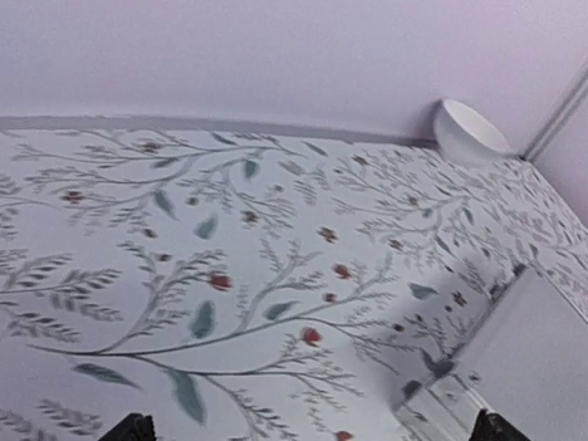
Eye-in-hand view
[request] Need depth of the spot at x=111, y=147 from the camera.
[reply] Looks like 0.343 m.
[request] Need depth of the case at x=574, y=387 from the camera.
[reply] Looks like 0.262 m.
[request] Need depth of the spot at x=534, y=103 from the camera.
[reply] Looks like 0.693 m.
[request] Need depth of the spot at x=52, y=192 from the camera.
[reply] Looks like 0.286 m.
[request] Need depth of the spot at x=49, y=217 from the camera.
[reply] Looks like 0.270 m.
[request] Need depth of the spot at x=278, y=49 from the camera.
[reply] Looks like 0.414 m.
